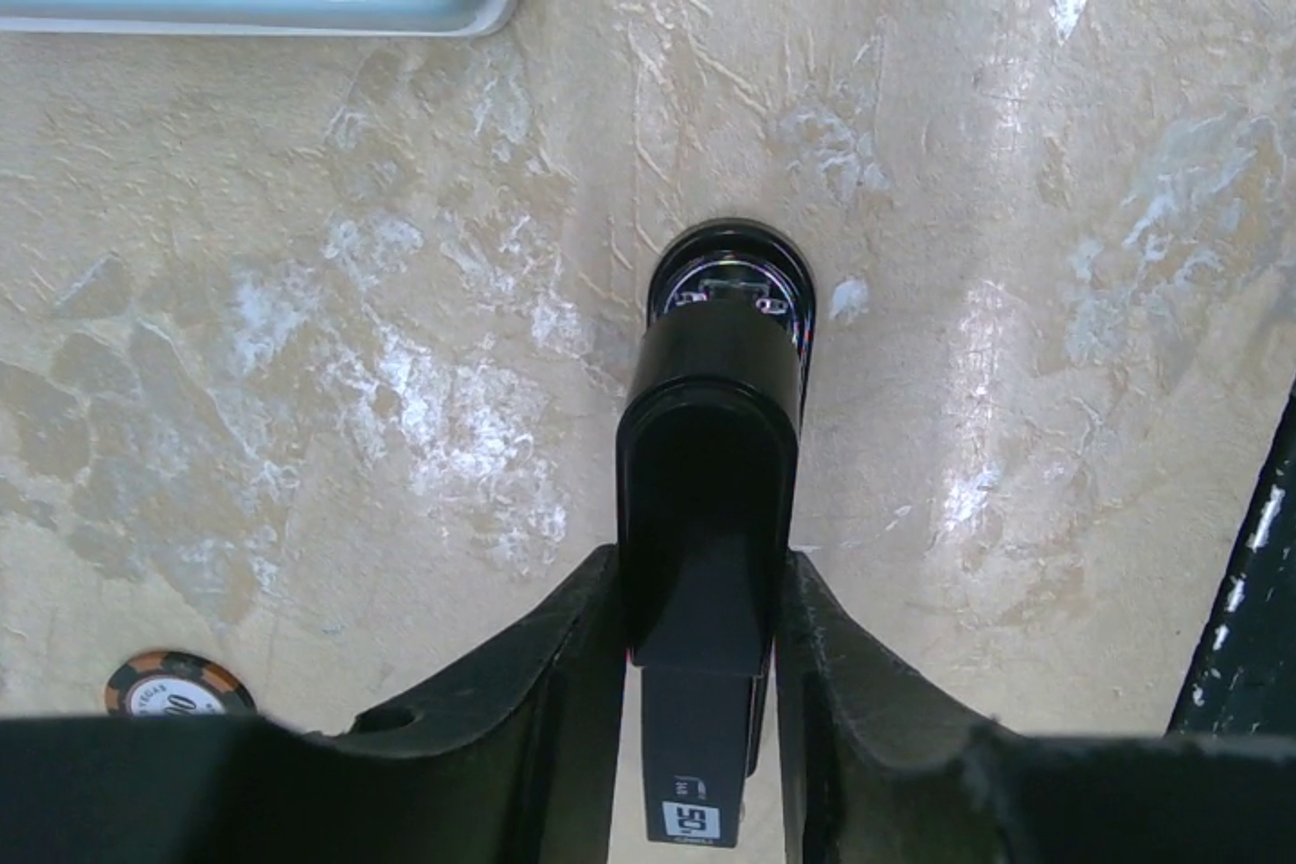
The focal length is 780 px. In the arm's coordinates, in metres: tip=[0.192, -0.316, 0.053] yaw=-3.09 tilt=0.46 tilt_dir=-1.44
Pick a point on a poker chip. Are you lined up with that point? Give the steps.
Poker chip: at (168, 683)
Spot straight below the gripper: (703, 565)
Offset right in the picture ≈ -0.154 m
Offset up in the picture ≈ -0.066 m
Picture right, in the arm's axes = (cos(yaw), sin(yaw)) = (cos(-3.09), sin(-3.09)) = (-0.999, -0.052)
Picture up, in the arm's axes = (-sin(yaw), cos(yaw)) = (0.052, -0.999)
Move = offset right * picture right + offset up * picture up = -0.154 * (-0.999, -0.052) + (-0.066) * (0.052, -0.999) = (0.150, 0.074) m
New position = tip + move = (0.192, -0.316) + (0.150, 0.074) = (0.342, -0.242) m
Length of the move = sqrt(0.150^2 + 0.074^2) = 0.167 m
Lined up (within 0.02 m)? 0.167 >= 0.02, so no
